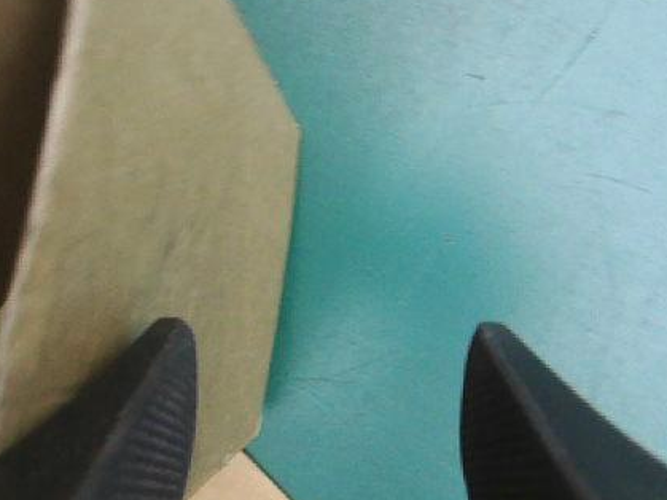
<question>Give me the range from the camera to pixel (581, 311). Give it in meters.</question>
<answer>0.259 meters.</answer>
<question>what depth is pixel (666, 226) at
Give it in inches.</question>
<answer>10.0 inches.</answer>
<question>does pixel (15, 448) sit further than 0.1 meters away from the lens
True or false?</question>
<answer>False.</answer>
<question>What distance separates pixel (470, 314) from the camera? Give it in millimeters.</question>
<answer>264 millimeters.</answer>
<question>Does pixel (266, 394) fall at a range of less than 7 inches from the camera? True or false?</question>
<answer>False.</answer>
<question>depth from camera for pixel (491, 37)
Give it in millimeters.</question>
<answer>253 millimeters.</answer>
